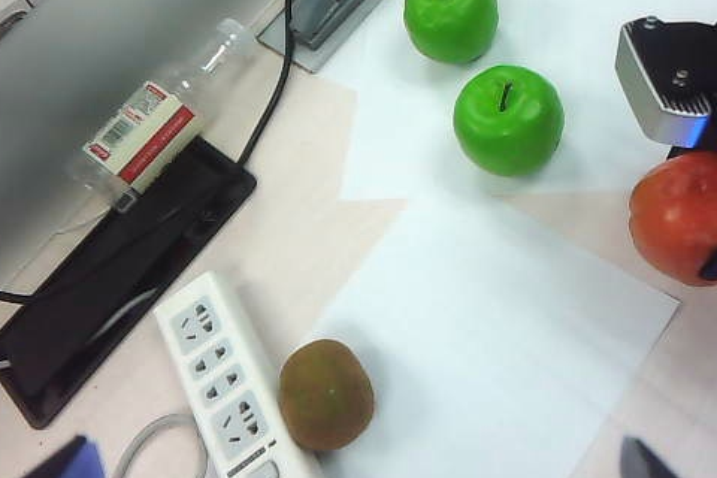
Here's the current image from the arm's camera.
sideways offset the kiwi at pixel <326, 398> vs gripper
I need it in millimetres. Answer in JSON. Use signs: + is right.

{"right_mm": -53}

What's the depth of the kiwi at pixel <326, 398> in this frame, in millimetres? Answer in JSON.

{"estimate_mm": 435}

